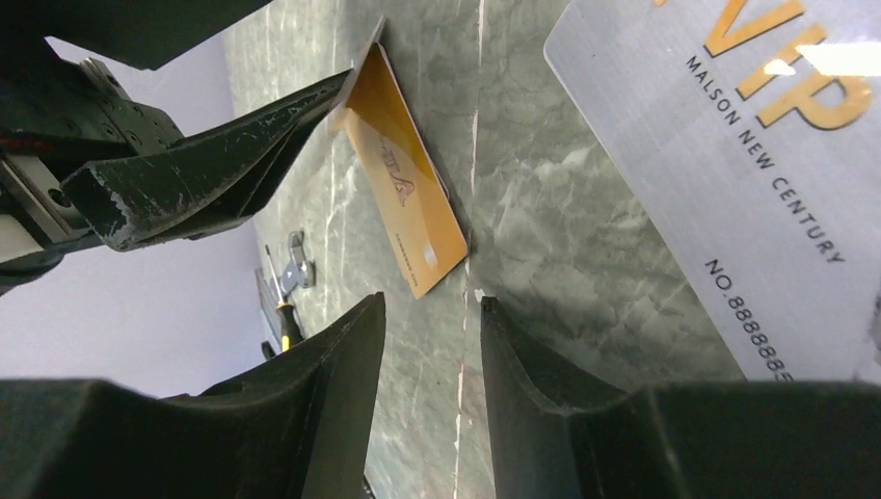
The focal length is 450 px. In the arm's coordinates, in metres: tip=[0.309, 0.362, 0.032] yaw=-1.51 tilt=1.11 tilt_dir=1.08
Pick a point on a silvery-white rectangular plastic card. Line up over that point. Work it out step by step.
Silvery-white rectangular plastic card: pixel (727, 177)
Going straight down, the gripper lands at: (472, 292)
Gap right in the image: about 0.077 m
Gap up in the image: about 0.055 m
Image right, in the arm's axes = (cos(yaw), sin(yaw)) = (cos(-1.51), sin(-1.51)) = (0.061, -0.998)
Image up, in the arm's axes = (-sin(yaw), cos(yaw)) = (0.998, 0.061)
Move = gap right * image right + gap up * image up = 0.077 * (0.061, -0.998) + 0.055 * (0.998, 0.061) = (0.060, -0.073) m
Target = tip + move = (0.309, 0.362) + (0.060, -0.073) = (0.369, 0.289) m
Length of the move = sqrt(0.060^2 + (-0.073)^2) = 0.094 m
Already lined up (within 0.02 m)? 0.094 >= 0.02, so no
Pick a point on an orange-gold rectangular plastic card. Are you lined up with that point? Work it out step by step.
Orange-gold rectangular plastic card: pixel (408, 203)
Going straight down, the gripper lands at: (472, 292)
Gap right in the image: about -0.043 m
Gap up in the image: about 0.022 m
Image right, in the arm's axes = (cos(yaw), sin(yaw)) = (cos(-1.51), sin(-1.51)) = (0.061, -0.998)
Image up, in the arm's axes = (-sin(yaw), cos(yaw)) = (0.998, 0.061)
Move = gap right * image right + gap up * image up = -0.043 * (0.061, -0.998) + 0.022 * (0.998, 0.061) = (0.019, 0.044) m
Target = tip + move = (0.309, 0.362) + (0.019, 0.044) = (0.328, 0.406) m
Length of the move = sqrt(0.019^2 + 0.044^2) = 0.048 m
Lined up (within 0.02 m)? 0.048 >= 0.02, so no
